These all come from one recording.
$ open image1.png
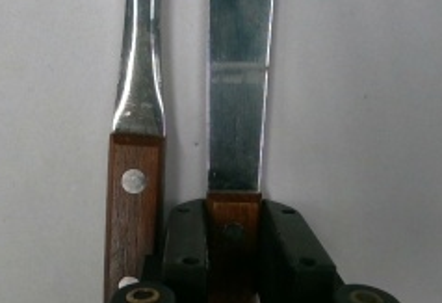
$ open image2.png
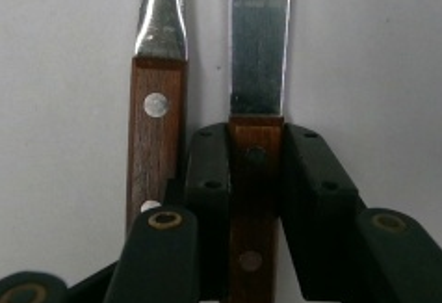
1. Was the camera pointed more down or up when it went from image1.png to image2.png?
down
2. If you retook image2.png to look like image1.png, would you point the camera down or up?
up
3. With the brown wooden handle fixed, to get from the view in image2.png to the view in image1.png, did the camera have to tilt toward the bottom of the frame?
no
